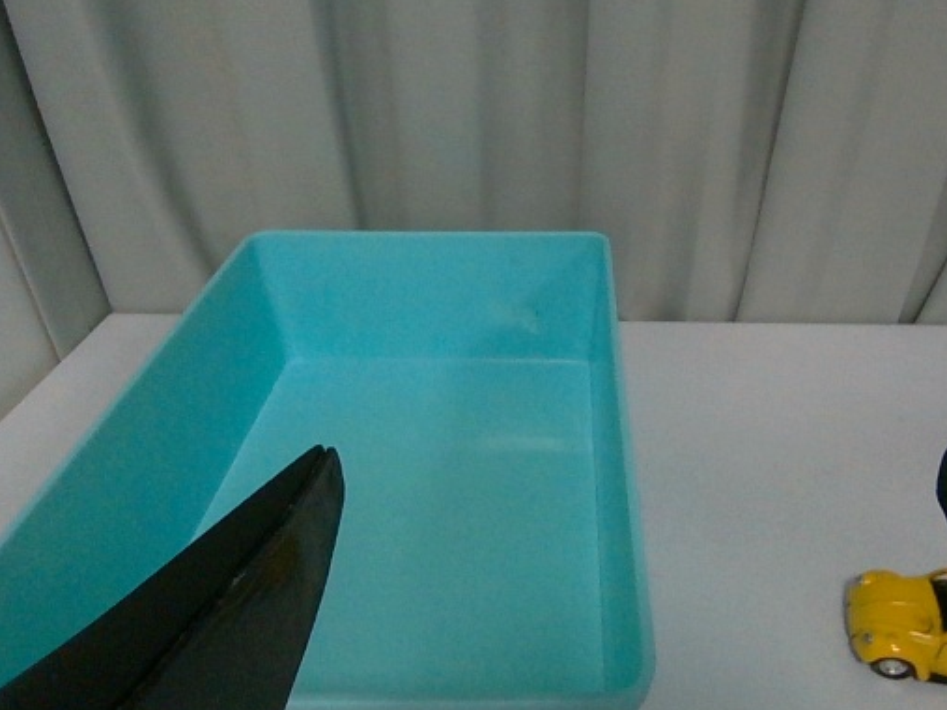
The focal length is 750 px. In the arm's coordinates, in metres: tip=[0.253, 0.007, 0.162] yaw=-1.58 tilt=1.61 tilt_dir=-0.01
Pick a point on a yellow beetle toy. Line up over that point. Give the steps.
Yellow beetle toy: at (904, 626)
Spot straight below the gripper: below the image
Error right in the image ≈ 0.150 m
Error up in the image ≈ 0.146 m
Image right, in the arm's axes = (cos(yaw), sin(yaw)) = (cos(-1.58), sin(-1.58)) = (-0.009, -1.000)
Image up, in the arm's axes = (-sin(yaw), cos(yaw)) = (1.000, -0.009)
Move = error right × image right + error up × image up = 0.150 × (-0.009, -1.000) + 0.146 × (1.000, -0.009) = (0.145, -0.151) m
Goal = tip + move = (0.253, 0.007) + (0.145, -0.151) = (0.398, -0.144) m
Distance to move = √(0.145² + (-0.151)²) = 0.209 m
Lined up before moving (within 0.02 m)? 0.209 ≥ 0.02, so no
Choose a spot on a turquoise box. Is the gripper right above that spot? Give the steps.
Turquoise box: at (436, 511)
Spot straight below the gripper: below the image
Error right in the image ≈ -0.076 m
Error up in the image ≈ 0.242 m
Image right, in the arm's axes = (cos(yaw), sin(yaw)) = (cos(-1.58), sin(-1.58)) = (-0.009, -1.000)
Image up, in the arm's axes = (-sin(yaw), cos(yaw)) = (1.000, -0.009)
Move = error right × image right + error up × image up = -0.076 × (-0.009, -1.000) + 0.242 × (1.000, -0.009) = (0.243, 0.074) m
Goal = tip + move = (0.253, 0.007) + (0.243, 0.074) = (0.496, 0.081) m
Distance to move = √(0.243² + 0.074²) = 0.254 m
Lined up (within 0.02 m)? 0.254 ≥ 0.02, so no
